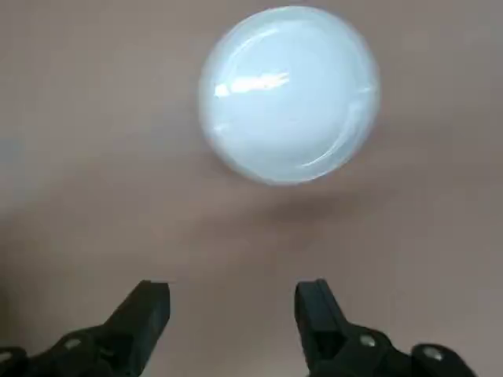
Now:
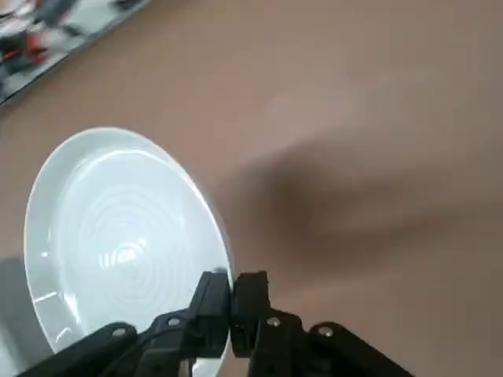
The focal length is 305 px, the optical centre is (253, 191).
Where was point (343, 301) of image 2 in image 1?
[258, 285]
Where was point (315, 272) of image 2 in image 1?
[232, 253]
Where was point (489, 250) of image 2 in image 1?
[403, 237]
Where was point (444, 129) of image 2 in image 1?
[389, 112]
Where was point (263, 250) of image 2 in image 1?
[172, 226]
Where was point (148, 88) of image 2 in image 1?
out of view
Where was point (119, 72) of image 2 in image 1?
out of view
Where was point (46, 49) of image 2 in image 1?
out of view
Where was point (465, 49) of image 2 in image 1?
[424, 28]
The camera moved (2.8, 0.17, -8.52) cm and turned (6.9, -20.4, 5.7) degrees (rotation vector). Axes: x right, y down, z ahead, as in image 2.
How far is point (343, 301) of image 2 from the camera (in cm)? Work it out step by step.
In image 1: (258, 285)
Lens distortion: small
Corrected for the turn = (258, 285) rotated by (-6.9, 20.4, -5.7) degrees = (388, 330)
Shift in x = 388 - 343 = 45 px
Pixels from centre = 388 - 253 = 135 px
Depth = (focal length · move right - pixels from centre · move ahead) / shift = (305 · 2.8 - 135 · (-8.52)) / 45 = (854 - (-1150.2)) / 45 = 2004.2 / 45 = 44.5 cm
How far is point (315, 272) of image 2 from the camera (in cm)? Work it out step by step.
In image 1: (232, 253)
Lens distortion: small
Corrected for the turn = (232, 253) rotated by (-6.9, 20.4, -5.7) degrees = (353, 293)
Shift in x = 353 - 315 = 38 px
Pixels from centre = 353 - 253 = 100 px
Depth = (focal length · move right - pixels from centre · move ahead) / shift = (305 · 2.8 - 100 · (-8.52)) / 38 = (854 - (-852)) / 38 = 1706 / 38 = 44.9 cm
